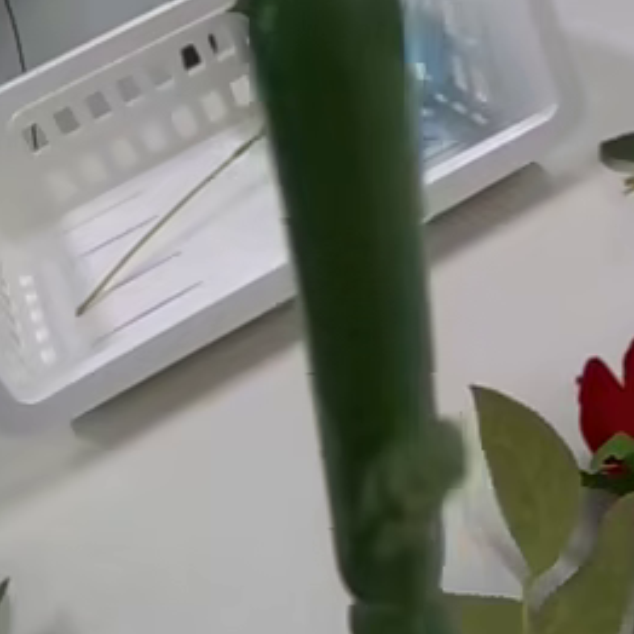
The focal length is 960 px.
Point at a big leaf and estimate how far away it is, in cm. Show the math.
Pixel: (538, 485)
Edges: (509, 399), (561, 552)
Span in pixels = sqrt((561 - 509)^2 + (552 - 399)^2) = 162 px
Real span ≈ 5.5 cm
Depth = focal length * real span / span in pixels = 960 * 5.5 / 162 = 32.6 cm
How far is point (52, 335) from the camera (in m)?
0.572
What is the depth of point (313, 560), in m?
0.382
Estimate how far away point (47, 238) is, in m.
0.678
